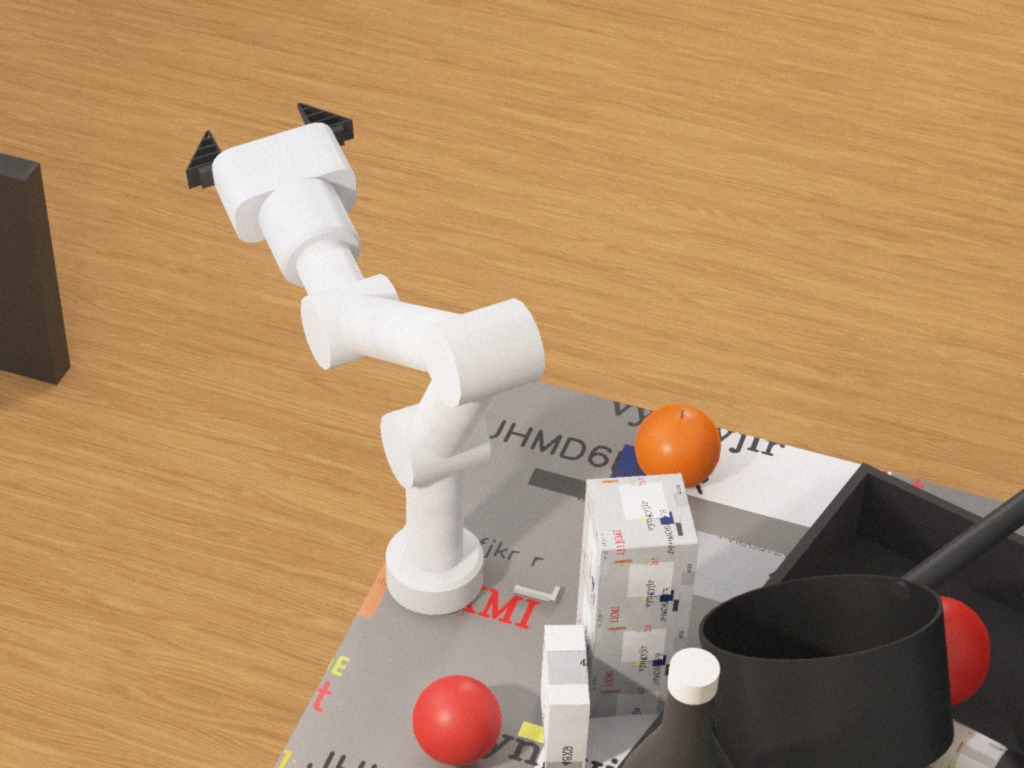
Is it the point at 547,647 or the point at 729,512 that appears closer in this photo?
the point at 547,647

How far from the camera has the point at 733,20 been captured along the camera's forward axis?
3.690 m

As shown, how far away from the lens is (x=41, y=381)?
117.18 inches

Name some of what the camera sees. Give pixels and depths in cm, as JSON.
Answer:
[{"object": "box", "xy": [565, 696], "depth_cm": 155.6}]

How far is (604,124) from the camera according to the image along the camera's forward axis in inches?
136.09

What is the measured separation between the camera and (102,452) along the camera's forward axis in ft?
9.441

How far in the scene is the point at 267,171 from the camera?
68.90 inches

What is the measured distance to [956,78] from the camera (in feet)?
11.745

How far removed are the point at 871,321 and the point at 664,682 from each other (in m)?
1.579

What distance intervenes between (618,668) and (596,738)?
0.063m

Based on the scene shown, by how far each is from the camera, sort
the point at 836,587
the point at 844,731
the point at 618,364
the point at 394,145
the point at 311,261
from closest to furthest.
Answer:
the point at 844,731
the point at 836,587
the point at 311,261
the point at 618,364
the point at 394,145

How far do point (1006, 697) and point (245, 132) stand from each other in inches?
79.82

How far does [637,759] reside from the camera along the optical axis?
1359mm

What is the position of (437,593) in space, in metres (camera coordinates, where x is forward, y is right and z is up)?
(1.696, -0.059, -0.165)

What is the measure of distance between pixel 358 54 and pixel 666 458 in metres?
1.936

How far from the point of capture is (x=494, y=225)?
10.689 feet

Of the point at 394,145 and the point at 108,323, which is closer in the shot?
the point at 108,323

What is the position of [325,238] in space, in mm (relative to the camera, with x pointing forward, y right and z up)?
(1712, -148, 116)
